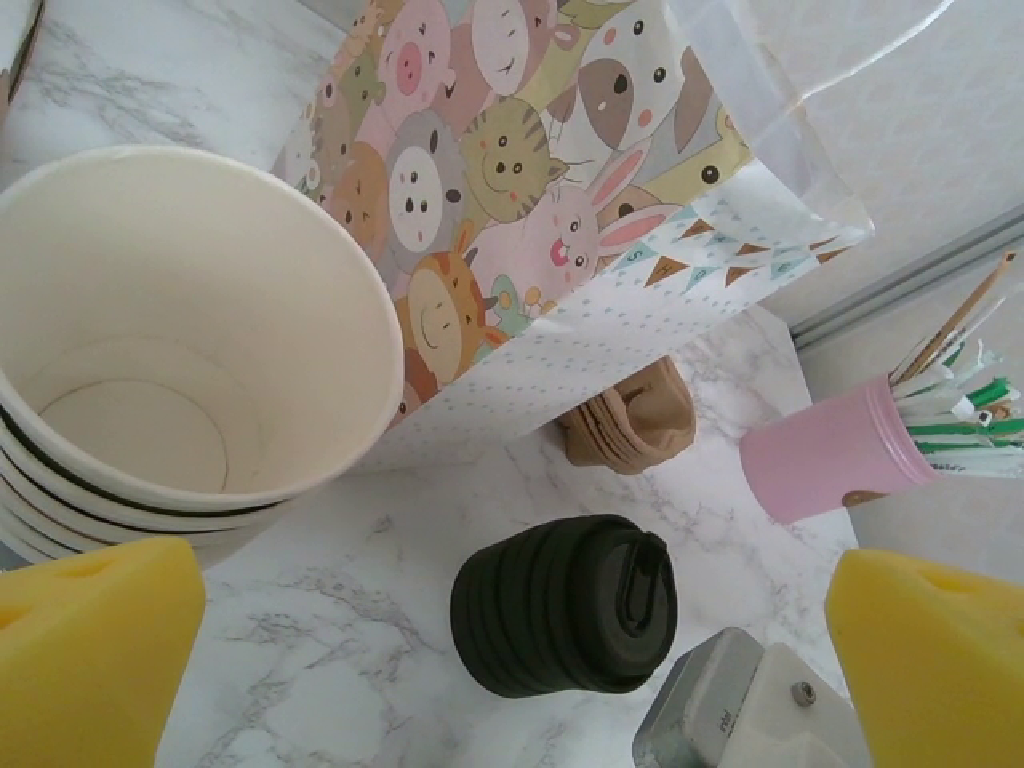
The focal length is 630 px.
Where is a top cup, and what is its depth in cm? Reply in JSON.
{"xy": [200, 340], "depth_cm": 19.6}
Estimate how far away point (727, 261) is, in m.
0.239
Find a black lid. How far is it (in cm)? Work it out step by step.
Position in the image: (624, 608)
Edges: (619, 528), (627, 676)
Span in the image = √((627 − 619)² + (676 − 528)²) = 148 px
Physical span ≈ 7.0 cm
Distance = focal length × physical span ÷ span in the image = 630 × 7.0 ÷ 148 = 29.8 cm
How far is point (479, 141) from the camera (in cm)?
25.3
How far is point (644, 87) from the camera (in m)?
0.196
